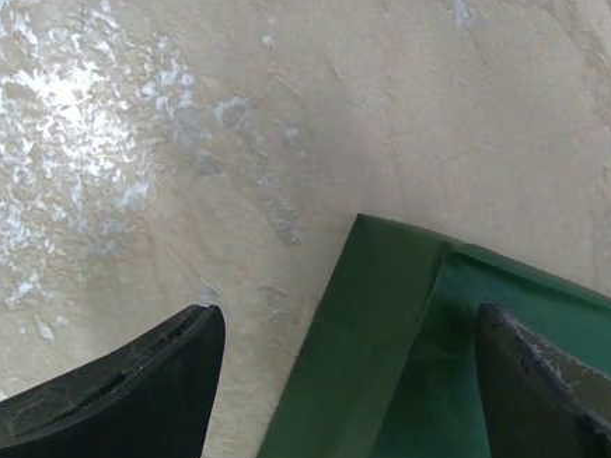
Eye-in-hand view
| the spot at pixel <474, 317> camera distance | 0.171 meters |
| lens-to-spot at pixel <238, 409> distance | 0.222 meters |
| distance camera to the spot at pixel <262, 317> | 0.219 meters |
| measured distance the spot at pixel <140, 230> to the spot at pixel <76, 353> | 0.045 meters |
